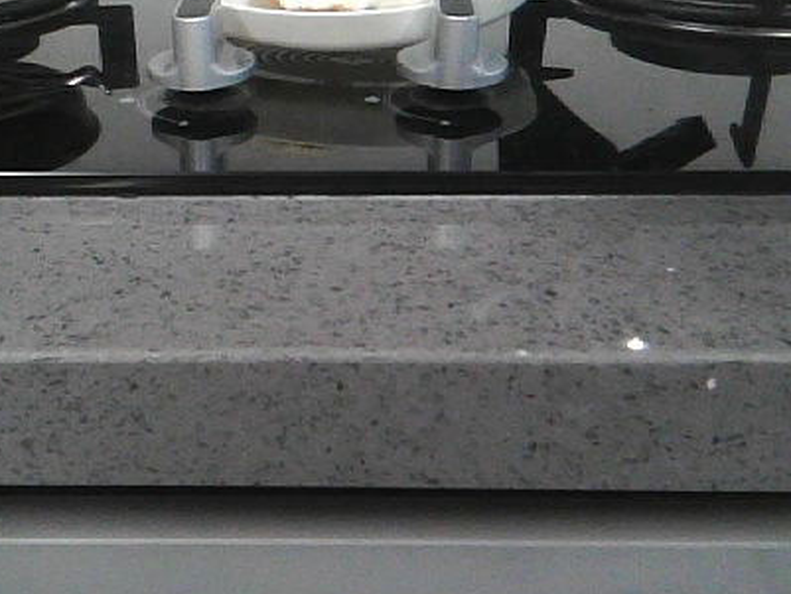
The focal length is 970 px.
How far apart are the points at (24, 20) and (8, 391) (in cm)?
28.2
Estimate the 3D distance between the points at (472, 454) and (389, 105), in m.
0.186
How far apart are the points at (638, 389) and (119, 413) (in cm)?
12.6
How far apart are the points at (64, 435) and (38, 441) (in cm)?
0.7
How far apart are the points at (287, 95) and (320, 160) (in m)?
0.462
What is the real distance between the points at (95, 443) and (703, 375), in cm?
14.9
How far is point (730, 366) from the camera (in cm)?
23.2
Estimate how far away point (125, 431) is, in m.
0.240
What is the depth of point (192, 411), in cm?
23.7
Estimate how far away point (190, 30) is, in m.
0.341
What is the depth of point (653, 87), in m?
0.831
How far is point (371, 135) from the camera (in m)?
0.398
